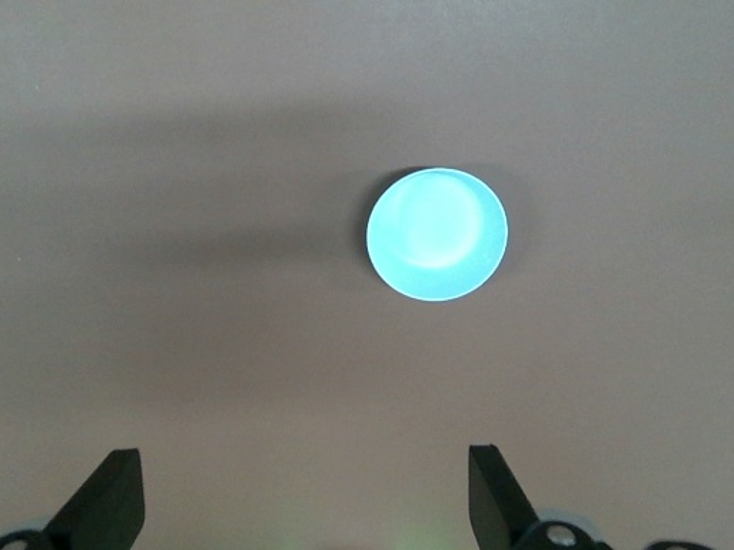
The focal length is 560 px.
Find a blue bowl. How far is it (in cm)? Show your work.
Position in the image: (435, 234)
Edge pixels: (365, 234), (508, 234)
Size in pixels = 508 - 365 = 143 px
True size ~ 12.5 cm
Depth = focal length * true size / size in pixels = 560 * 12.5 / 143 = 49.0 cm
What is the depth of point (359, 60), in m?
0.470
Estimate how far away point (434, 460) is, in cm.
61.4
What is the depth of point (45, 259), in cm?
54.8
